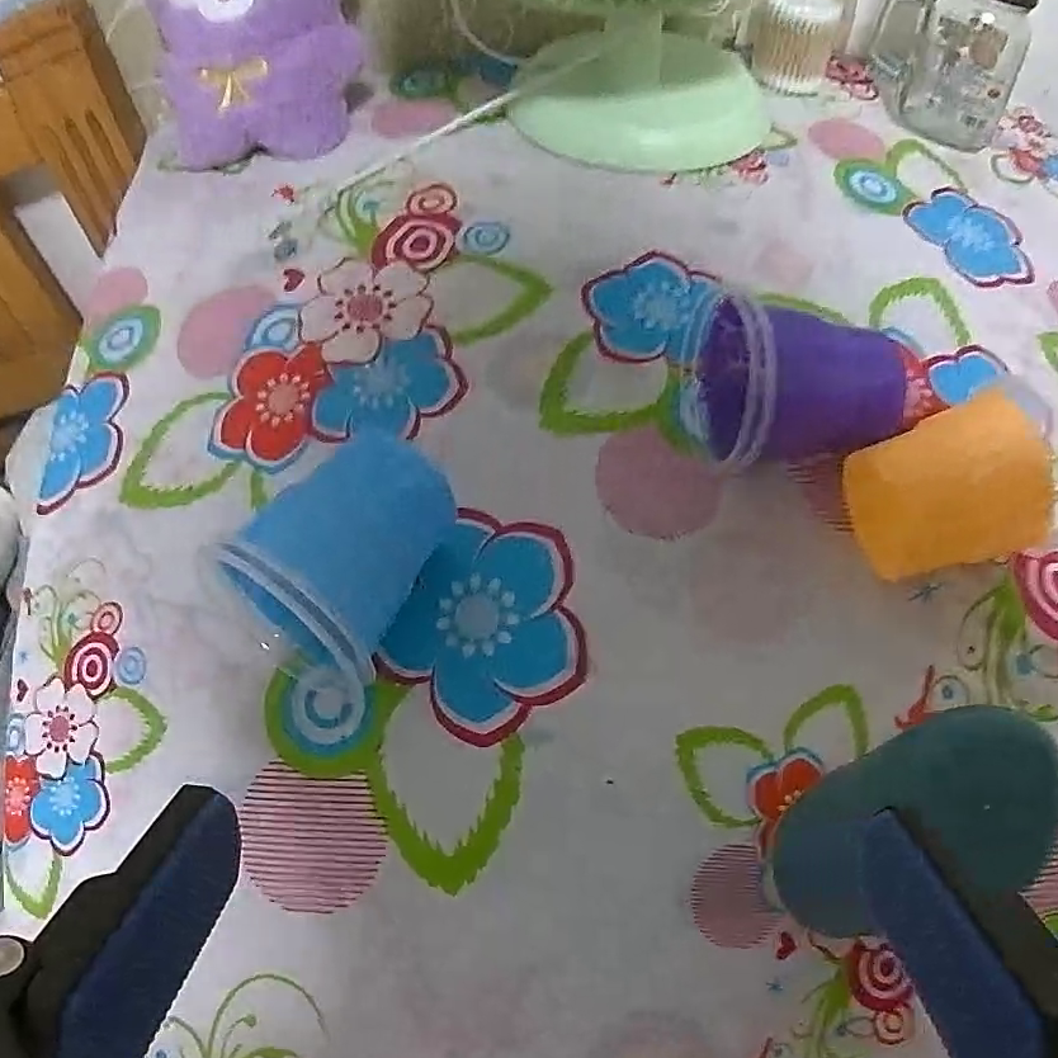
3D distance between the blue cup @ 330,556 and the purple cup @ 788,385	17.5 centimeters
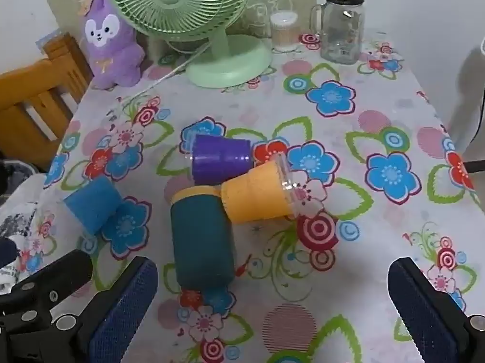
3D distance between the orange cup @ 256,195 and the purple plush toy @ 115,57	44.6 centimeters
